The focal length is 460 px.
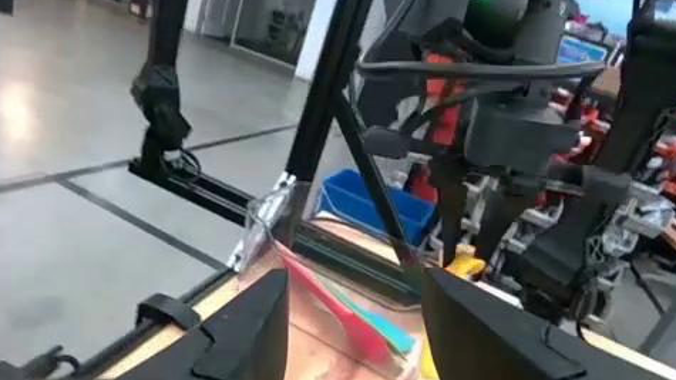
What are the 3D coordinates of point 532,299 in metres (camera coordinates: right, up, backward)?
(0.249, -0.141, -0.594)

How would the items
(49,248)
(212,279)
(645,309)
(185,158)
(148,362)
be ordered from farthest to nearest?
(645,309) → (49,248) → (185,158) → (212,279) → (148,362)

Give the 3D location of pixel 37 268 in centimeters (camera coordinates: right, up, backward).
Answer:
(-116.2, -30.3, -167.6)

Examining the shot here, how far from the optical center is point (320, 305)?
54.6 centimetres

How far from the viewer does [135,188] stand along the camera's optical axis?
8.437 feet

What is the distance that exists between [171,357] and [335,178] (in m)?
2.543

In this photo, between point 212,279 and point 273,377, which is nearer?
point 273,377

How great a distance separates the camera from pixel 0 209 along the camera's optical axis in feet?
6.393

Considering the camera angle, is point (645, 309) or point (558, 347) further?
point (645, 309)

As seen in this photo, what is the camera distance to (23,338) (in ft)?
4.466

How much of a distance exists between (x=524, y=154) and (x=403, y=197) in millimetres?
2302

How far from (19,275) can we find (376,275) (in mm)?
1584

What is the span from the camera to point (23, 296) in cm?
152.2

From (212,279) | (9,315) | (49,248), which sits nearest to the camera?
(212,279)

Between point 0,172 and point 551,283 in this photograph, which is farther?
point 0,172

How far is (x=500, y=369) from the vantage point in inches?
2.78

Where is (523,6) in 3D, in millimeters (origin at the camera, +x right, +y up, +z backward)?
(117, 116, -300)

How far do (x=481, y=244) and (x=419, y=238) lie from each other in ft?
6.344

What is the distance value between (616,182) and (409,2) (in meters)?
0.343

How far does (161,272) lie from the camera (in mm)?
1925

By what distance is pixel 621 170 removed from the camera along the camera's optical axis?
1.692 ft

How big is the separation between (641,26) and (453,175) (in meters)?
0.309

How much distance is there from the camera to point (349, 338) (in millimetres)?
508
